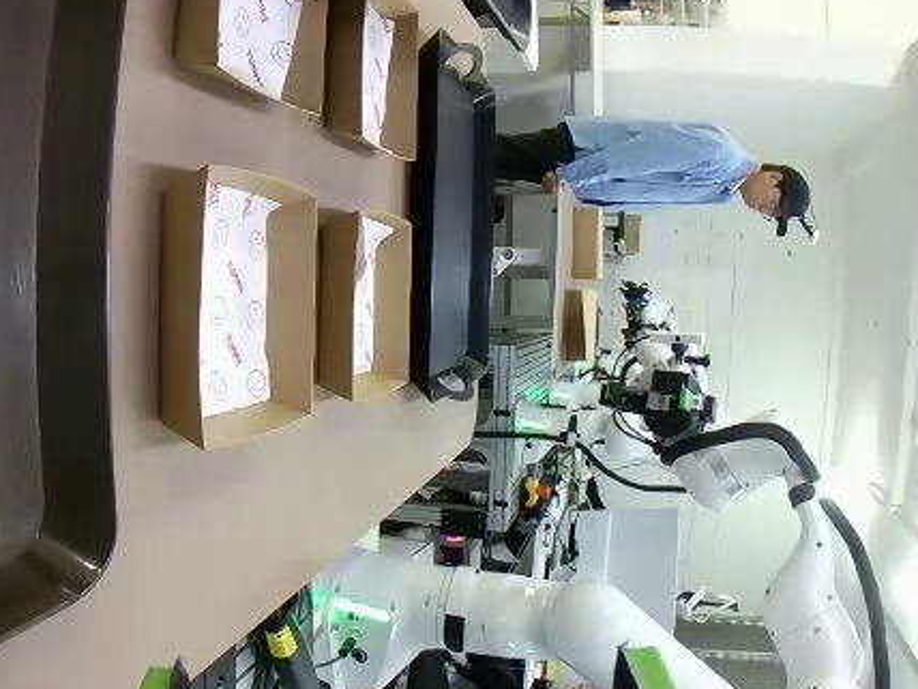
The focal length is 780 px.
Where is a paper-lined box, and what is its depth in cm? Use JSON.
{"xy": [202, 320], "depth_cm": 38.4}
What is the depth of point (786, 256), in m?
4.305
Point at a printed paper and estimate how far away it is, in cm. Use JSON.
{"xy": [234, 370], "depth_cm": 45.7}
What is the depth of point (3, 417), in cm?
28.0
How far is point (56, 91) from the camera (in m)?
0.278
